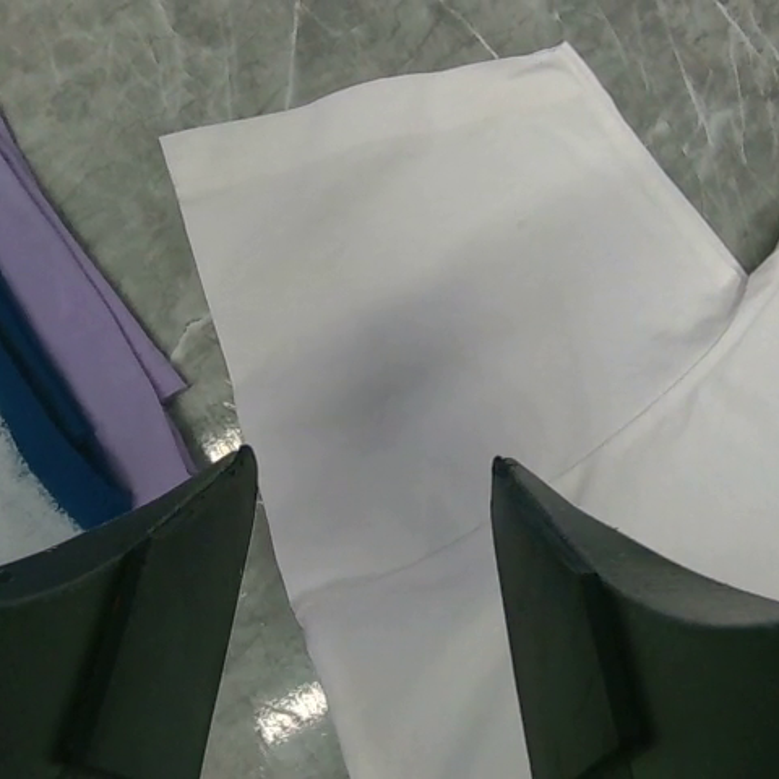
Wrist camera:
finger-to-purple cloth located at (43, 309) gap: 16.1 cm.
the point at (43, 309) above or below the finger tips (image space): Above.
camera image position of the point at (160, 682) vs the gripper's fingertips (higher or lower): Lower.
